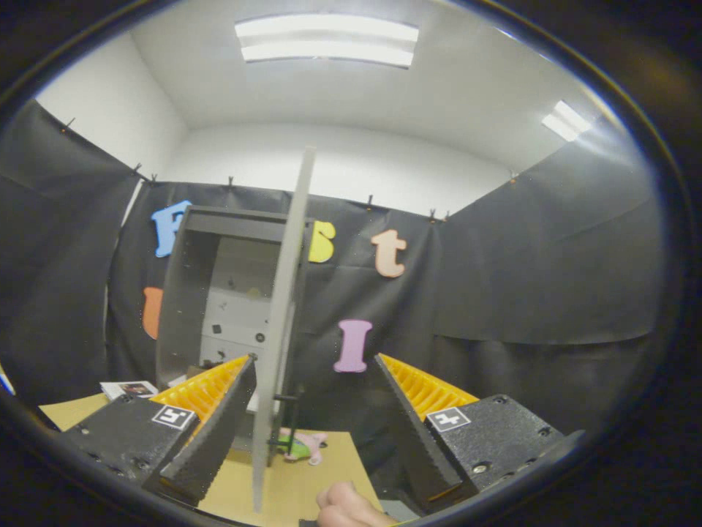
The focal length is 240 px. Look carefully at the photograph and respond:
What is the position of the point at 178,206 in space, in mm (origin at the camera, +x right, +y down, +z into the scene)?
(-948, -378, 1025)

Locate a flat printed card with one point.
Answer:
(128, 389)

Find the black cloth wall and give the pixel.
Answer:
(531,278)

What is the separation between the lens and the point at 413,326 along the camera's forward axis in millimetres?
1086

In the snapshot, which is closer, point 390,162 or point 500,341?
point 500,341

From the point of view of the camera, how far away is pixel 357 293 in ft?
3.568

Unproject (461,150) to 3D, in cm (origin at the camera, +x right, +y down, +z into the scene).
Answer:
(118.3, -128.6, 192.0)

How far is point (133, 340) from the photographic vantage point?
2.444 feet

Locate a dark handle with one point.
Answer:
(289,421)

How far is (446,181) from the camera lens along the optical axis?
169.1 cm

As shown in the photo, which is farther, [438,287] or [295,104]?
[295,104]

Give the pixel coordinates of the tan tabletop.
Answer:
(305, 483)

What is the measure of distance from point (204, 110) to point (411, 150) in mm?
1986

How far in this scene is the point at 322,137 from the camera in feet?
5.532

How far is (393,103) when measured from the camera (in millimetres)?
1509

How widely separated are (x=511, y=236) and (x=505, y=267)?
0.452 ft

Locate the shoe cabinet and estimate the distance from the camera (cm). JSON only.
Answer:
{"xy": [202, 293], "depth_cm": 72.1}

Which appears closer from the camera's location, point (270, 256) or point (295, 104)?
point (270, 256)

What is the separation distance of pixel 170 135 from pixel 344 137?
1.623 m

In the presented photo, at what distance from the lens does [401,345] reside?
1061 millimetres

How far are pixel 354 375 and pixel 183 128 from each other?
108.90 inches

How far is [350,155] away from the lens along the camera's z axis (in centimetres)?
164.2
